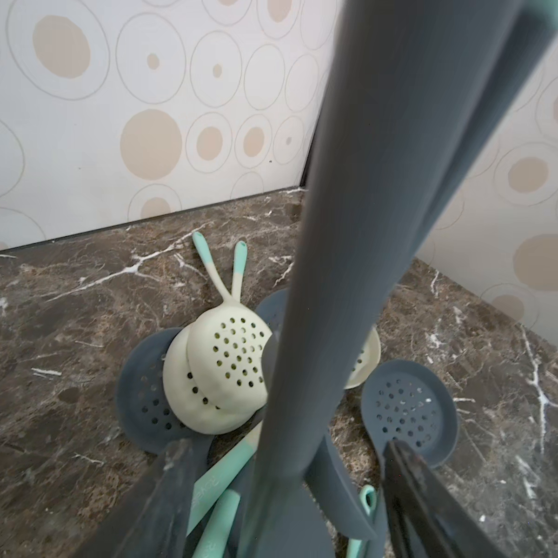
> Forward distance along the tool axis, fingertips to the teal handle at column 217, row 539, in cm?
5.3 centimetres
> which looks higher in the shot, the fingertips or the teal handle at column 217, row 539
the fingertips
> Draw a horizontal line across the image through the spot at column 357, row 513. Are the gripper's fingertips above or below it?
above
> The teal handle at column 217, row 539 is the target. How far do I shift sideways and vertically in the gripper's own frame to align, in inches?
left by 1.9 inches and down by 6.2 inches
